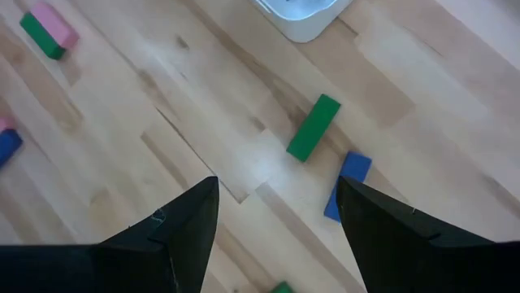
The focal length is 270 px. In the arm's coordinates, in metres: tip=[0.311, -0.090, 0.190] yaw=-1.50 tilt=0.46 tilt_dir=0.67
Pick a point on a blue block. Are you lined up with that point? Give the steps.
Blue block: pixel (356, 165)
Where the gripper would land: (315, 164)
Offset right in the picture: about 0.043 m
Offset up in the picture: about 0.000 m
Picture right, in the arm's axes = (cos(yaw), sin(yaw)) = (cos(-1.50), sin(-1.50)) = (0.071, -0.997)
Picture up, in the arm's axes = (-sin(yaw), cos(yaw)) = (0.997, 0.071)
Move = offset right * picture right + offset up * picture up = 0.043 * (0.071, -0.997) + 0.000 * (0.997, 0.071) = (0.003, -0.043) m
New position = tip + move = (0.311, -0.090) + (0.003, -0.043) = (0.314, -0.133) m
Length of the move = sqrt(0.003^2 + (-0.043)^2) = 0.043 m
Lined up (within 0.02 m)? 0.043 >= 0.02, so no
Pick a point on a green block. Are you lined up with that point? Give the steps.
Green block: pixel (305, 139)
Where the gripper would land: (315, 164)
Offset right in the picture: about -0.009 m
Offset up in the picture: about 0.027 m
Picture right, in the arm's axes = (cos(yaw), sin(yaw)) = (cos(-1.50), sin(-1.50)) = (0.071, -0.997)
Picture up, in the arm's axes = (-sin(yaw), cos(yaw)) = (0.997, 0.071)
Move = offset right * picture right + offset up * picture up = -0.009 * (0.071, -0.997) + 0.027 * (0.997, 0.071) = (0.026, 0.011) m
New position = tip + move = (0.311, -0.090) + (0.026, 0.011) = (0.337, -0.079) m
Length of the move = sqrt(0.026^2 + 0.011^2) = 0.028 m
Lined up (within 0.02 m)? 0.028 >= 0.02, so no
